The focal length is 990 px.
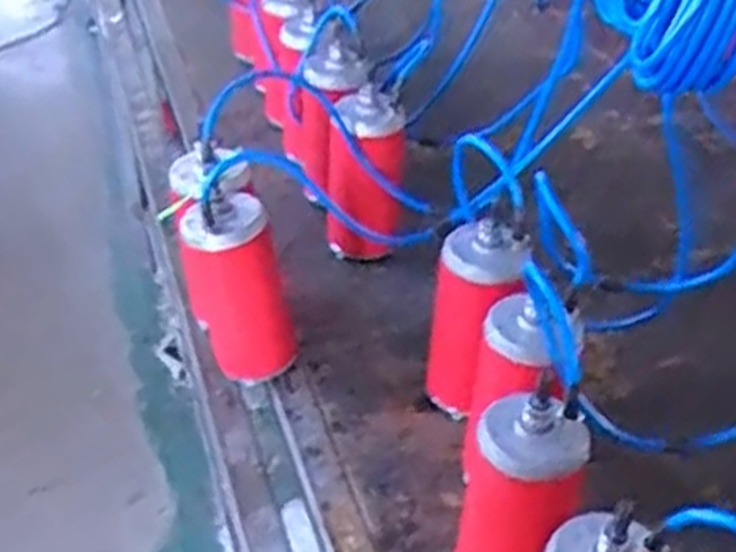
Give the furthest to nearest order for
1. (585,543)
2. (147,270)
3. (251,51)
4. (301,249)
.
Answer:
(147,270), (251,51), (301,249), (585,543)

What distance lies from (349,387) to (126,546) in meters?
0.953

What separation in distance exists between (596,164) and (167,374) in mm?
1121

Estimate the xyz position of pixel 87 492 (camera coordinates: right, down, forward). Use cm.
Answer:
(-51.2, 39.5, 181.1)

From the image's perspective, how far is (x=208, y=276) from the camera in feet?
3.184

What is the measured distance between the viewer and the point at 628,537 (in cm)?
58.2

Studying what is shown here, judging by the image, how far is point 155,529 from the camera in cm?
174.5

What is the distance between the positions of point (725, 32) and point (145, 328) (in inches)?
66.38

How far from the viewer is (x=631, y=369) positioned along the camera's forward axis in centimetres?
100.3

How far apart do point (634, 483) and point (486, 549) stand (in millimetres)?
179

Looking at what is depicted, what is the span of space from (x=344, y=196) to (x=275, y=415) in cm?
26.3

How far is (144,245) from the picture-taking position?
228.1 centimetres

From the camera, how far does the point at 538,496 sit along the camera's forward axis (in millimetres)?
774

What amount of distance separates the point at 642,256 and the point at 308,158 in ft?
1.465

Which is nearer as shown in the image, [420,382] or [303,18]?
[420,382]

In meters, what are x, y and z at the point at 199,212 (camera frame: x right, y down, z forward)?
(-0.143, -0.054, 0.845)

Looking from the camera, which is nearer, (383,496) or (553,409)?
(553,409)

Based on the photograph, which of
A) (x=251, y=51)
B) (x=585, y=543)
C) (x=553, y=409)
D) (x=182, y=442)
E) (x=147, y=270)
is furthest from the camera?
(x=147, y=270)

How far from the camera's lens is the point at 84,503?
5.869ft

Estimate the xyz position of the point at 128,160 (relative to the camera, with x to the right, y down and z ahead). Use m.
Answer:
(-0.522, -0.252, 2.185)

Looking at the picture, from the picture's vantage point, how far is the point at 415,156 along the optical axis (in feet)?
3.912

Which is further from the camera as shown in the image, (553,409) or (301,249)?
(301,249)

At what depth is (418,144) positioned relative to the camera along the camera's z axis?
1.189m
